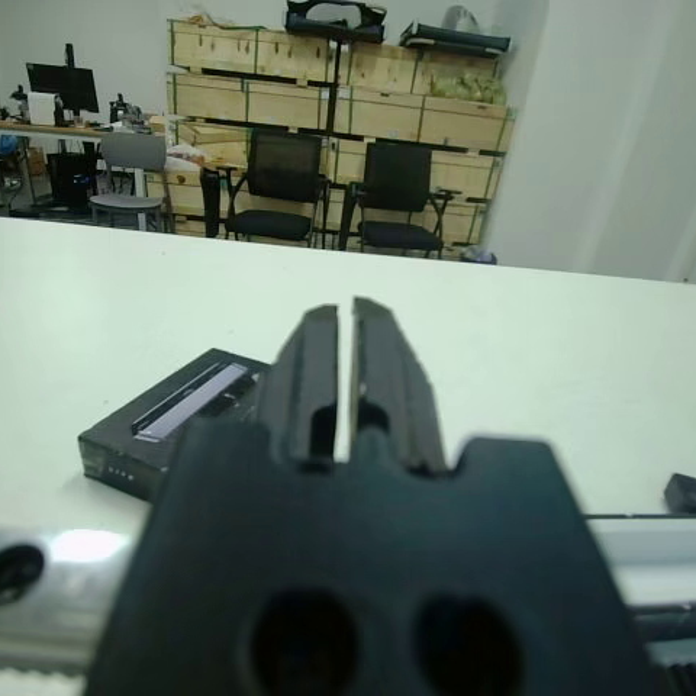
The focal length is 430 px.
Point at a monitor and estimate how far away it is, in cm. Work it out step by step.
Location: (71, 83)
Endpoints: (31, 85), (94, 90)
Size in the image = √((94 − 31)² + (90 − 85)²) = 63 px
Actual size ≈ 38.7 cm
Distance = focal length × actual size / size in the image = 430 × 38.7 / 63 = 264.1 cm
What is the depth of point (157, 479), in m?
0.20
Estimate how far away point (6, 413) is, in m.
0.25
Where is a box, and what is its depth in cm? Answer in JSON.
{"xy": [126, 450], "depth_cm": 20.4}
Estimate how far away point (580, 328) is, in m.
0.47
